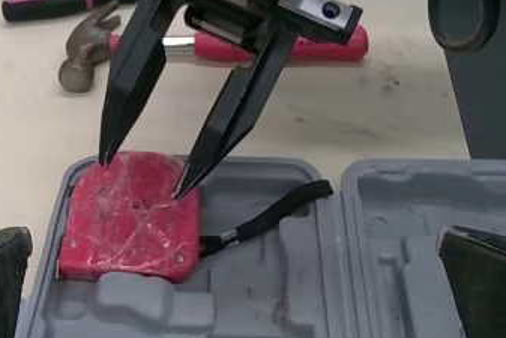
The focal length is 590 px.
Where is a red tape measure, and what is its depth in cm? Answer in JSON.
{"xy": [131, 221], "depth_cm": 25.4}
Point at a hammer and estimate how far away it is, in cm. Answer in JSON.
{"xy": [89, 54], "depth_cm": 35.0}
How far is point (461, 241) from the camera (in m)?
0.10
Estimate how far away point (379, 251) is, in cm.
24.3
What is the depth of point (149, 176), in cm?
26.5
